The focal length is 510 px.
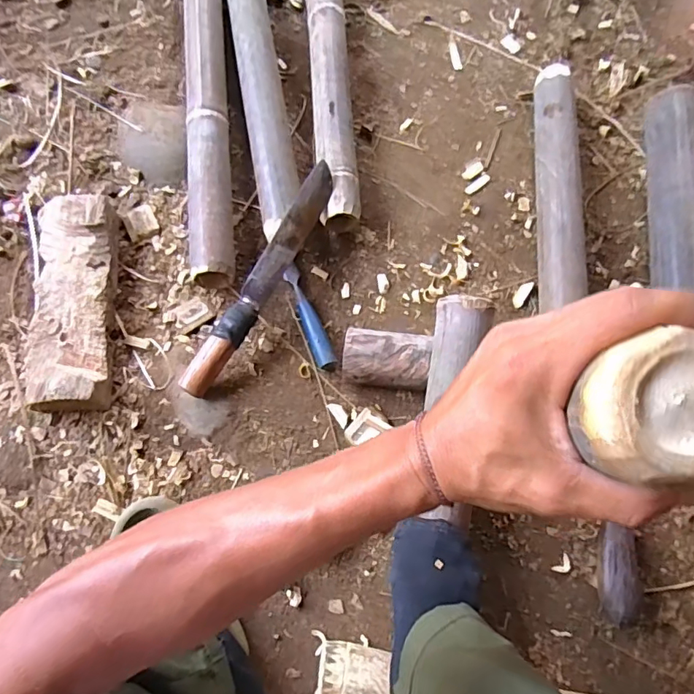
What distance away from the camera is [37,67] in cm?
83.7

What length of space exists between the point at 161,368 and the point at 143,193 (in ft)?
0.90

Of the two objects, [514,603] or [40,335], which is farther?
[40,335]

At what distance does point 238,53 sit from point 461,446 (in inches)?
30.28

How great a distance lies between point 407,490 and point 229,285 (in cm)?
53.6

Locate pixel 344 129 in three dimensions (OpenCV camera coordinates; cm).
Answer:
(-0.4, -29.5, 73.9)

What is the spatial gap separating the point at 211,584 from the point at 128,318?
568 millimetres

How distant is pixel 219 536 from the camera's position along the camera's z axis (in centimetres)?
24.4

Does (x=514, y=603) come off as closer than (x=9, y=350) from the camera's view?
Yes

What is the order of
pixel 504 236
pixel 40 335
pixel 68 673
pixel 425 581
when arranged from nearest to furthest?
pixel 68 673 → pixel 425 581 → pixel 40 335 → pixel 504 236

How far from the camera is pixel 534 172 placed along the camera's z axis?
763mm

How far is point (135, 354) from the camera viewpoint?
2.300 ft

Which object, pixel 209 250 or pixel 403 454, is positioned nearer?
pixel 403 454

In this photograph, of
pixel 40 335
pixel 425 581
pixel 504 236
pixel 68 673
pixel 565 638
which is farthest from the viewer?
pixel 504 236

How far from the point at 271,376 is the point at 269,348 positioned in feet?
0.14

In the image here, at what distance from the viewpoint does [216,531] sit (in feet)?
0.80

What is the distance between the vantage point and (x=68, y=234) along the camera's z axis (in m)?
0.71

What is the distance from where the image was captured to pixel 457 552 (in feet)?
1.73

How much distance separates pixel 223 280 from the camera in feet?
2.33

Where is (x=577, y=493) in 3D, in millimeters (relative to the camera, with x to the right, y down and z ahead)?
(94, 60, 206)

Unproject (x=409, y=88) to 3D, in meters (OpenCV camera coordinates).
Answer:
(0.096, -0.391, 0.830)

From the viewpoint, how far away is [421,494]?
23.7cm

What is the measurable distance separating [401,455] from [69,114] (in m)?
0.82
